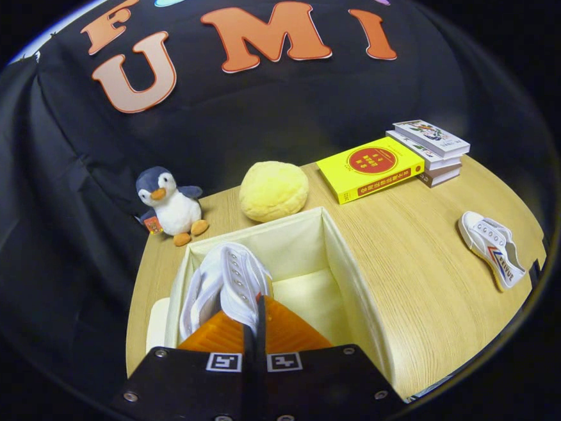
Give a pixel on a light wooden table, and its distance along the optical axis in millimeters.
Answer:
(414,261), 324 millimeters

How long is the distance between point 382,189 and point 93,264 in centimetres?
110.7

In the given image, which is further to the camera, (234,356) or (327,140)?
(327,140)

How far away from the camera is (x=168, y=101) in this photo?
516 millimetres

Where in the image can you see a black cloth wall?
(48, 165)

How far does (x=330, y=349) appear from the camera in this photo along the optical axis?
0.07 metres

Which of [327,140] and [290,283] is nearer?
[290,283]

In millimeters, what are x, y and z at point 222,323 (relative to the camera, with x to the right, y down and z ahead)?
(-31, 75, 101)

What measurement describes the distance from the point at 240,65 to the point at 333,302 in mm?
710

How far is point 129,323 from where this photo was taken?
0.32 metres

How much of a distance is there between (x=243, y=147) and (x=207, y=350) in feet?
2.25

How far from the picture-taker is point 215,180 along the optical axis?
2.447 feet

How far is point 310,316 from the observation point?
290 millimetres

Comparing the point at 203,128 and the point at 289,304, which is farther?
the point at 203,128

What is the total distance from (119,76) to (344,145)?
85.6 centimetres

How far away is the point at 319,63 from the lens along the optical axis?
19.76 inches

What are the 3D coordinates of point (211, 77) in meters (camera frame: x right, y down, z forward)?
(-0.191, -0.465, 0.487)

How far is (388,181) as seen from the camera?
1.552 ft

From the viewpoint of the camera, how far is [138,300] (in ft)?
1.23
